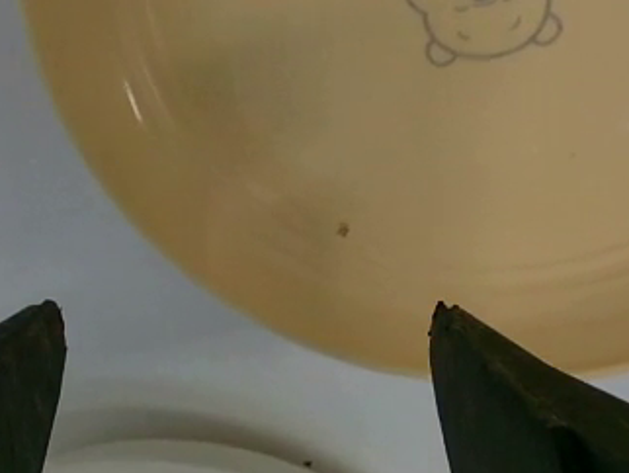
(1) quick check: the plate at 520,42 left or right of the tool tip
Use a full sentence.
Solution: To grasp the plate at 520,42, the jaws have to slide right.
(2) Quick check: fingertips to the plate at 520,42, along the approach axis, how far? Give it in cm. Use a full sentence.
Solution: Measured along the approach axis, the fingertips are short of the plate at 520,42 by 6 cm.
